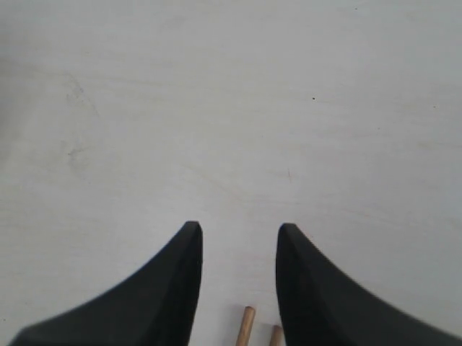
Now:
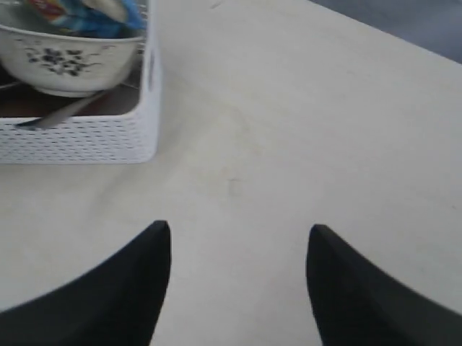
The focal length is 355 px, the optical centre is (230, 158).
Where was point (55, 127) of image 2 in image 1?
out of view
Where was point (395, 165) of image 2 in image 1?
[241, 79]
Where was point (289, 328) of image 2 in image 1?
hidden
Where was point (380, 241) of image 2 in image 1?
[240, 165]
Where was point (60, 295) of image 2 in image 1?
on the gripper
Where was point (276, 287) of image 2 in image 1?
[138, 254]
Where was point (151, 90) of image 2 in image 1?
out of view
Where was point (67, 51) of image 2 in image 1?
out of view
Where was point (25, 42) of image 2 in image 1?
out of view
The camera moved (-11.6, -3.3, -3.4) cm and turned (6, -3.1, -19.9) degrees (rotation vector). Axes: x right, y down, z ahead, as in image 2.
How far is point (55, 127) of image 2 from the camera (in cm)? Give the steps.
Same point in image 1: out of view, so can't triangulate
Depth by eye ~ 27.7 cm
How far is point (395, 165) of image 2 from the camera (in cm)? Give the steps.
Same point in image 1: (241, 79)
Lens distortion: small
With the camera's turn undone = (241, 79) rotated by (-6, 3.1, 19.9) degrees = (279, 128)
Disparity in x = 279 - 395 = -116 px
Pixels from centre = 279 - 230 = 49 px
Depth = (focal length * move right - pixels from centre * move ahead) / disparity = (355 * (-11.6) - 49 * (-3.4)) / (-116) = (-4118 - (-166.6)) / (-116) = -3951.4 / (-116) = 34.1 cm
